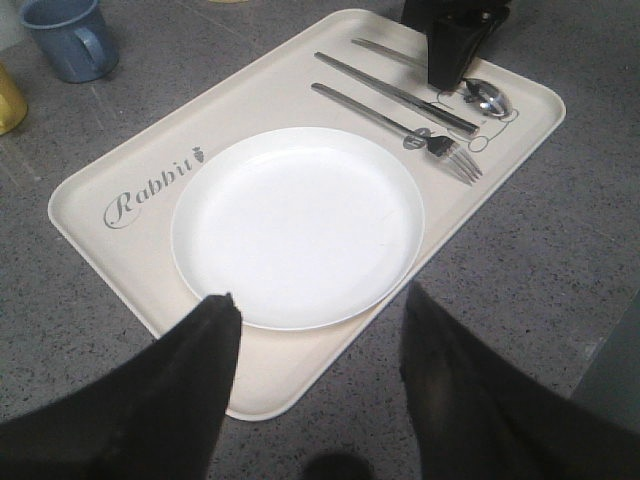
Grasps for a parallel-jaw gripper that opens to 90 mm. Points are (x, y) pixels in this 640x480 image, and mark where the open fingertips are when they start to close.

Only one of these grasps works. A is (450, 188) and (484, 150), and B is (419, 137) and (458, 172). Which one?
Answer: B

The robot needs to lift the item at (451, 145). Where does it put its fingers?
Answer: [[421, 138], [459, 166]]

